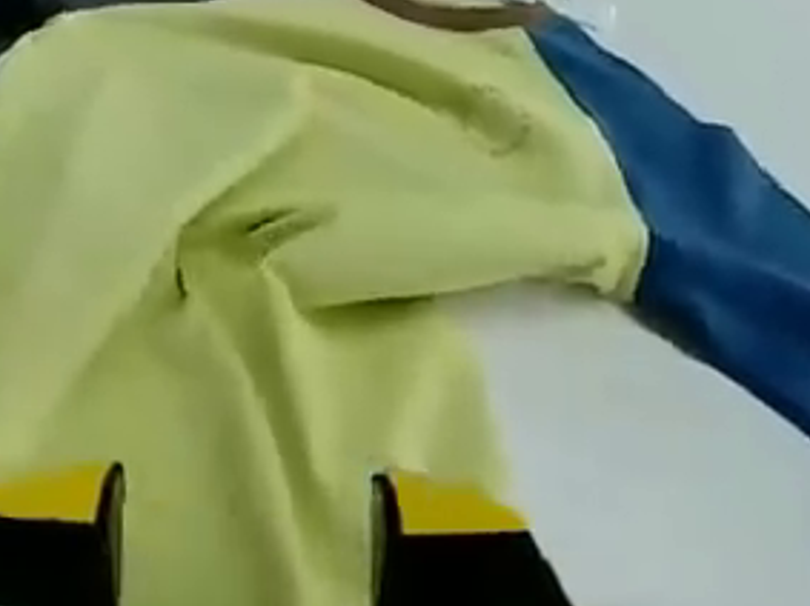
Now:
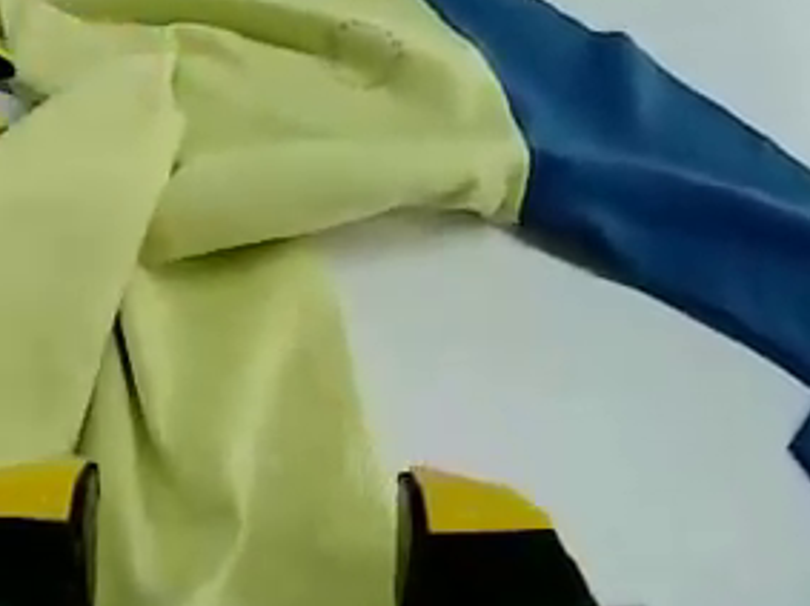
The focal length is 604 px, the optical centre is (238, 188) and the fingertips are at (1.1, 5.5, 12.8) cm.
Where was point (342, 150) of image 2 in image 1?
[474, 212]
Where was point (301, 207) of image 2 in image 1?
[438, 265]
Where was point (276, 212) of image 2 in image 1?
[424, 268]
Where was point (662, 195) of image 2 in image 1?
[755, 289]
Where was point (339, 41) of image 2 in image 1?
[471, 103]
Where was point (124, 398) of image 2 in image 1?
[270, 437]
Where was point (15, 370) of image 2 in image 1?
[137, 395]
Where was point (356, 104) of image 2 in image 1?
[486, 168]
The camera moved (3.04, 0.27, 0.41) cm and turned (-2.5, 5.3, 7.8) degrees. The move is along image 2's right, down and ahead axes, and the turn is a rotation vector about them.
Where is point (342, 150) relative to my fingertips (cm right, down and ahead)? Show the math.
Match in image 1: (474, 212)
Lens distortion: too large to triangulate
Estimated depth ≈ 19.3 cm
Right of the camera = (x − centre x) × depth / focal length = (342 − 238) × 19.3 / 604 = 3.3 cm
Down from the camera = (y − centre y) × depth / focal length = (150 − 188) × 19.3 / 604 = -1.2 cm
From the fingertips = (right, down, depth) − fingertips = (3.3, -1.2, 19.3) − (1.1, 5.5, 12.8) = (2.2, -6.7, 6.5) cm
Between the fingers? no
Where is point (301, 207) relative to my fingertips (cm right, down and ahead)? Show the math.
Match in image 1: (438, 265)
Lens distortion: too large to triangulate
Estimated depth ≈ 18.4 cm
Right of the camera = (x − centre x) × depth / focal length = (301 − 238) × 18.4 / 604 = 1.9 cm
Down from the camera = (y − centre y) × depth / focal length = (207 − 188) × 18.4 / 604 = 0.6 cm
From the fingertips = (right, down, depth) − fingertips = (1.9, 0.6, 18.4) − (1.1, 5.5, 12.8) = (0.8, -4.9, 5.6) cm
Between the fingers? no
